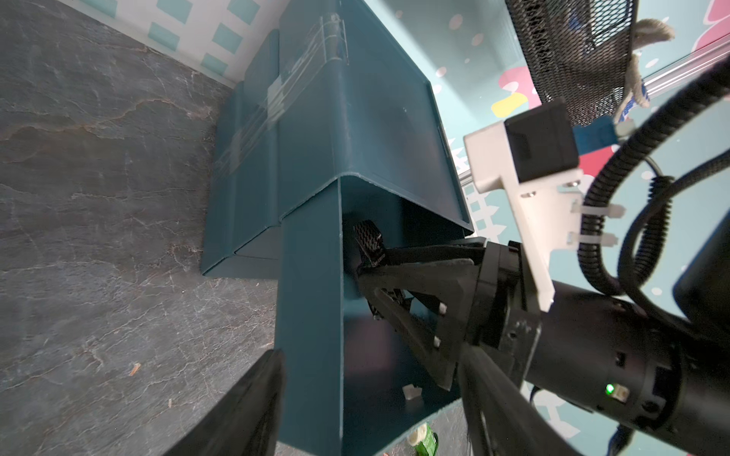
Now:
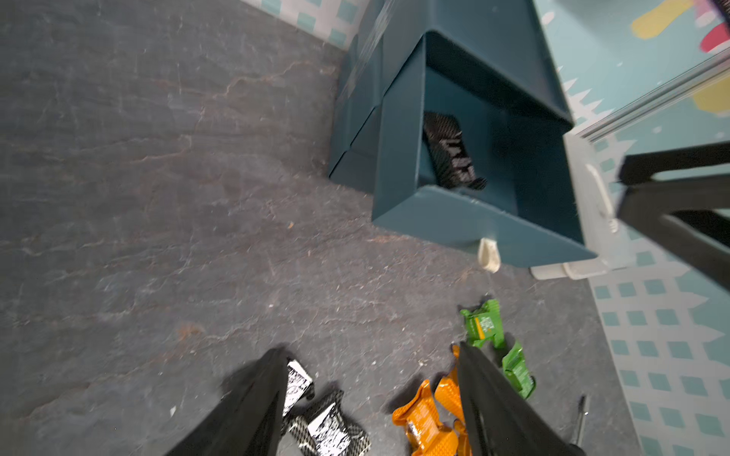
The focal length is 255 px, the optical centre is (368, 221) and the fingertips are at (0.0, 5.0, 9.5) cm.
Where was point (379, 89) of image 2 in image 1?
[277, 206]
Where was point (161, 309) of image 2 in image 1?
out of view
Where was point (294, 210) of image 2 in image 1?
[141, 341]
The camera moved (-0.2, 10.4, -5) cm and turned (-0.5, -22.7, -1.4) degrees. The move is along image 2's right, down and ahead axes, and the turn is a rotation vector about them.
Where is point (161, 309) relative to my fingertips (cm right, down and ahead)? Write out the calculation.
Match in image 1: out of view, so can't triangulate
Depth by eye ~ 23.7 cm
Right of the camera ~ -19.3 cm
Down from the camera ~ 7.7 cm
From the fingertips = (right, down, depth) - fingertips = (-19.3, 7.7, 23.7) - (0.0, 5.0, 9.5) = (-19.3, 2.7, 14.2) cm
Would closing now pinch that exact spot? no
